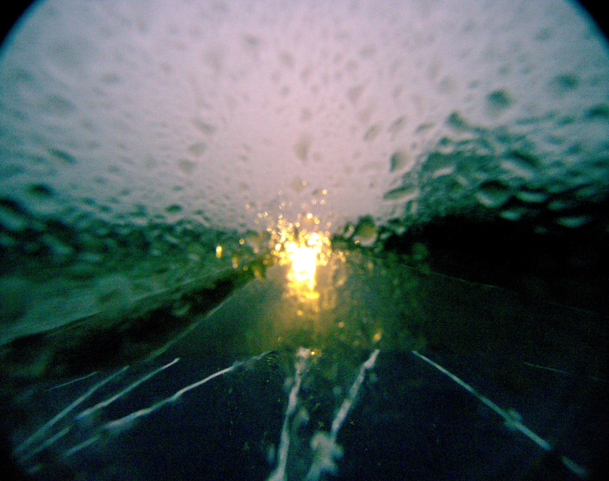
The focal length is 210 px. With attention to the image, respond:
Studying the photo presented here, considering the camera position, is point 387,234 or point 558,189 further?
point 387,234

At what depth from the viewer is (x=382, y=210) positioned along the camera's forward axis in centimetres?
248

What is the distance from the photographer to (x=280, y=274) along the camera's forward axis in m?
10.9

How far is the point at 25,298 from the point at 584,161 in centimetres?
3722

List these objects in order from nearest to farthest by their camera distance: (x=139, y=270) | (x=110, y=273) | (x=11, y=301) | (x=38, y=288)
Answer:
(x=11, y=301)
(x=38, y=288)
(x=110, y=273)
(x=139, y=270)

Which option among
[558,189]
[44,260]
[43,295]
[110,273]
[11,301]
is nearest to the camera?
[558,189]

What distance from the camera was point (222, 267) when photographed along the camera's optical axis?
124 feet

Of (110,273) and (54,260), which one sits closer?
(110,273)

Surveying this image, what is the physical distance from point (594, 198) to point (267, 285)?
12.6 metres

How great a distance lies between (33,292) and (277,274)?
89.1ft

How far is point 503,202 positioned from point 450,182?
35.8 feet

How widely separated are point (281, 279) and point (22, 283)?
122ft

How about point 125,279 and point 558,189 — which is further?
point 125,279

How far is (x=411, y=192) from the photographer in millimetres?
22658

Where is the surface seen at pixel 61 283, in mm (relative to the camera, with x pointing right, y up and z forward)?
(-28592, -4771, 25013)

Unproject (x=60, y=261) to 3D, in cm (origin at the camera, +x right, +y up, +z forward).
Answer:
(-7518, -583, 6554)

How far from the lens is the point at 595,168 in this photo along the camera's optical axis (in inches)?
329

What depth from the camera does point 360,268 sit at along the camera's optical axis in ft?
40.1

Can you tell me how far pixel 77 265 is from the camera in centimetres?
5378

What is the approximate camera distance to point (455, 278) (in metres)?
8.66

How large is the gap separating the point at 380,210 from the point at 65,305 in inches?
943

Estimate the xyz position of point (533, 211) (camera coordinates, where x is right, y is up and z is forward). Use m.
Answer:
(11.24, 1.56, 10.57)

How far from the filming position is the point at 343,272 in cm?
1083
